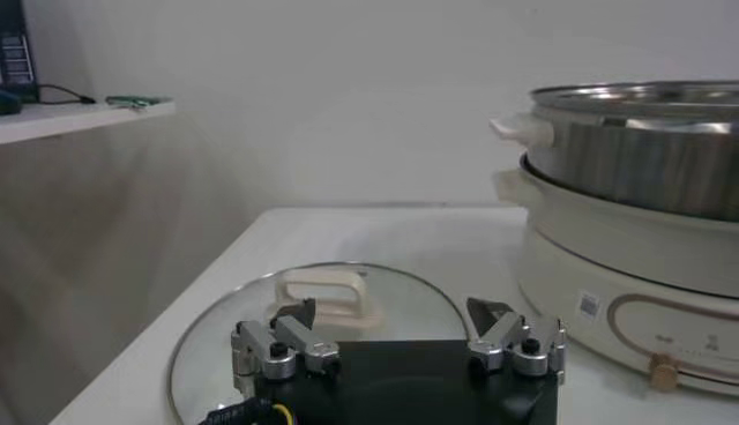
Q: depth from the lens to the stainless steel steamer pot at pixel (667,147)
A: about 24.5 cm
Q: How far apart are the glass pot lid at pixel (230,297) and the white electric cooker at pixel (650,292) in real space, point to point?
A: about 41.8 cm
